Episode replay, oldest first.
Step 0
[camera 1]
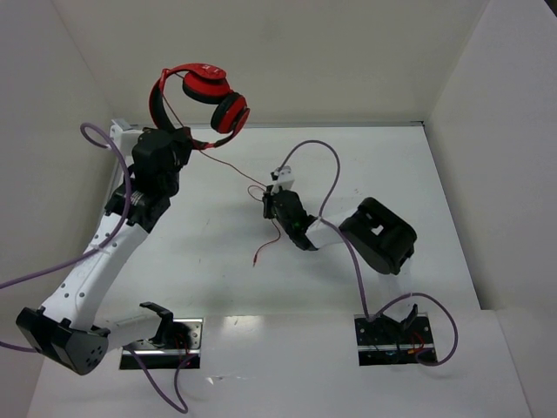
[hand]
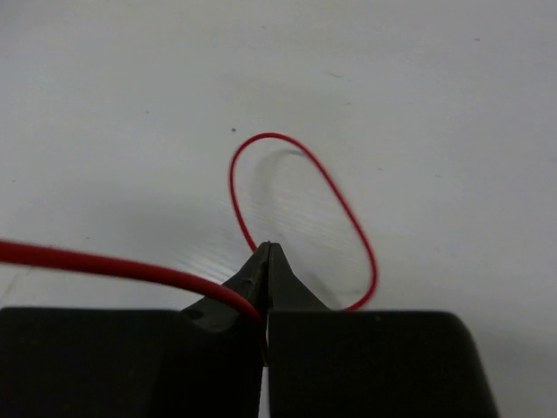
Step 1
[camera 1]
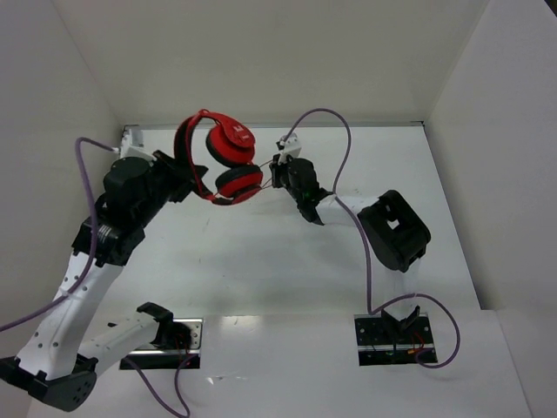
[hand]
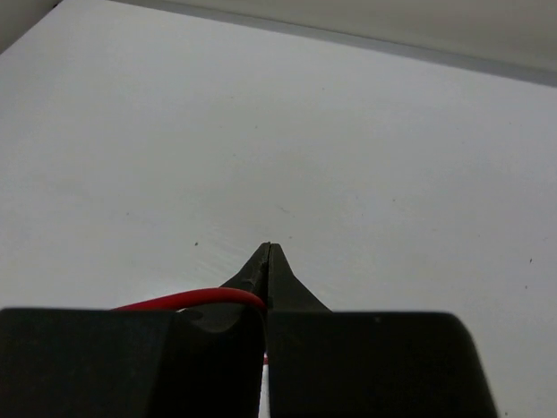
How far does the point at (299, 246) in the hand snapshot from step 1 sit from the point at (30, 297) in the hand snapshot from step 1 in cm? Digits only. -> 22.9
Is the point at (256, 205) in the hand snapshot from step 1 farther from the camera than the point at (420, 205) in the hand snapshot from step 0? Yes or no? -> yes
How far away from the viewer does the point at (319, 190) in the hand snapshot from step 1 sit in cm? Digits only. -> 30.4
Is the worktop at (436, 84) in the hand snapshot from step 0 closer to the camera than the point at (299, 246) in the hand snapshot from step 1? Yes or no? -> yes
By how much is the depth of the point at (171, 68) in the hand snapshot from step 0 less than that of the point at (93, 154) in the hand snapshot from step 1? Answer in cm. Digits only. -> 8.3
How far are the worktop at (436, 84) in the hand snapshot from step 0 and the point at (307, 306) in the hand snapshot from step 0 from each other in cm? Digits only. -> 19.1
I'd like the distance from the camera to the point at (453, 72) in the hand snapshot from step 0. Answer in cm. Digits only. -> 21.6
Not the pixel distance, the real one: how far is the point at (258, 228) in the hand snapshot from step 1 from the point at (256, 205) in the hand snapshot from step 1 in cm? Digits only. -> 2.3
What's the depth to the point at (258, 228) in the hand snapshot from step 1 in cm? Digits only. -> 29.5
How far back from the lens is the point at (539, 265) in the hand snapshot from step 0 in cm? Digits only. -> 16.7
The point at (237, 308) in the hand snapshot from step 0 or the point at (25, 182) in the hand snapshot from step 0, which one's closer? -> point at (237, 308) in the hand snapshot from step 0
